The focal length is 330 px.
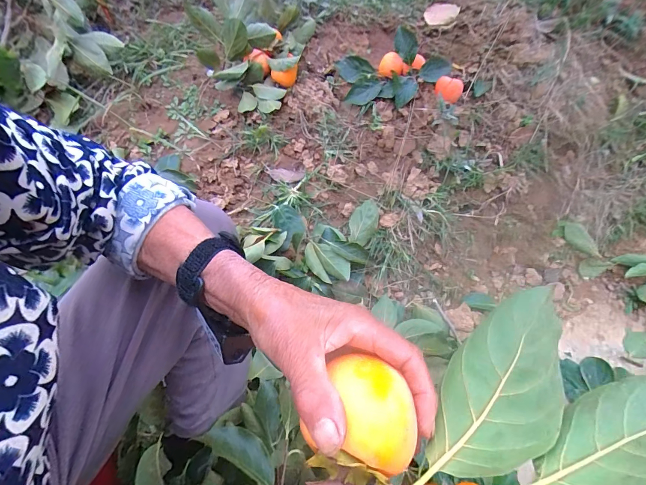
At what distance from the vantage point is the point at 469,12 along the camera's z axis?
3.007ft

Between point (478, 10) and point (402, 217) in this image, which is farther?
point (478, 10)

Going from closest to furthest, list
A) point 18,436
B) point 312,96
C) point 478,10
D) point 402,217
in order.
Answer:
point 18,436, point 402,217, point 312,96, point 478,10

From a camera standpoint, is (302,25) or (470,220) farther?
(302,25)

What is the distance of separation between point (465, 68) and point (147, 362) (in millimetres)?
996

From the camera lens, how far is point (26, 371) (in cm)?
15.5

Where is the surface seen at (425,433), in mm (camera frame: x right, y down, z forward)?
(57, 106, 181)

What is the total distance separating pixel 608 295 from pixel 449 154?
0.47m

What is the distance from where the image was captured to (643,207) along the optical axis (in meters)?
0.75

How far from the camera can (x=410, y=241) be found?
739 mm

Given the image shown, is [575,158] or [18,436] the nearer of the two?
[18,436]

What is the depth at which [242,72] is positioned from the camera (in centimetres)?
81.6

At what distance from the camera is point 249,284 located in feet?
0.73

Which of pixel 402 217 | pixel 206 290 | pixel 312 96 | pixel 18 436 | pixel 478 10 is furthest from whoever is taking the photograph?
pixel 478 10

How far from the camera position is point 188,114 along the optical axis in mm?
874

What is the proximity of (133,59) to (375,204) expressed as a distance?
0.80 metres

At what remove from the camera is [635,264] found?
27.54 inches

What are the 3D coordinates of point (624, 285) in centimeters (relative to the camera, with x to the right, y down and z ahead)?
(67.7, 9.7, 73.1)

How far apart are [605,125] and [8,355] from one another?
107.7 centimetres

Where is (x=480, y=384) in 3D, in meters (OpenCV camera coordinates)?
(0.090, 0.082, 0.187)

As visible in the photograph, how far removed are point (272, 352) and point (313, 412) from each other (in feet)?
0.14

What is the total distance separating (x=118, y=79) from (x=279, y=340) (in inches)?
38.37

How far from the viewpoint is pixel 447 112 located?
29.79 inches
